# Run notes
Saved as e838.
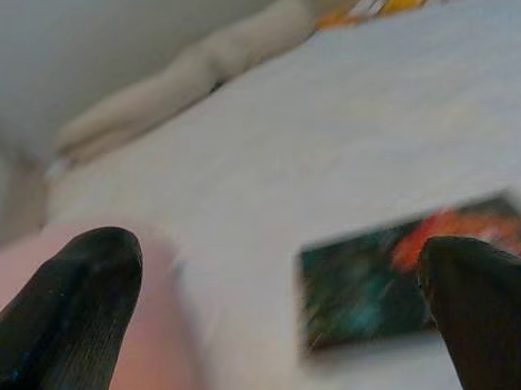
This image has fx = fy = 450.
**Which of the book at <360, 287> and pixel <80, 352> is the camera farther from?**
The book at <360, 287>.

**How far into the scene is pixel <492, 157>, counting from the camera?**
Approximately 49.8 cm.

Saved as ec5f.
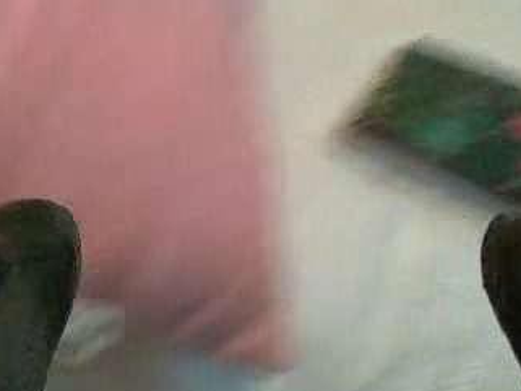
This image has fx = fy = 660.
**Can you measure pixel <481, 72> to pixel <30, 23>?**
Approximately 36.0 cm.

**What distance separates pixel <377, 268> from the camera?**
Approximately 35.4 cm.

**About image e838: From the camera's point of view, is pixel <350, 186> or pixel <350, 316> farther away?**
Pixel <350, 186>.

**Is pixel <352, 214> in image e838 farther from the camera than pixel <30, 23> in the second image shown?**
Yes.

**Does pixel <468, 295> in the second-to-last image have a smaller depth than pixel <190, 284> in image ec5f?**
Yes.

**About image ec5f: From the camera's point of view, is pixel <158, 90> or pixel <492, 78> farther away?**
Pixel <492, 78>.

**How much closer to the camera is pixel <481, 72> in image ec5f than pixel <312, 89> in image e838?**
46.1 cm.

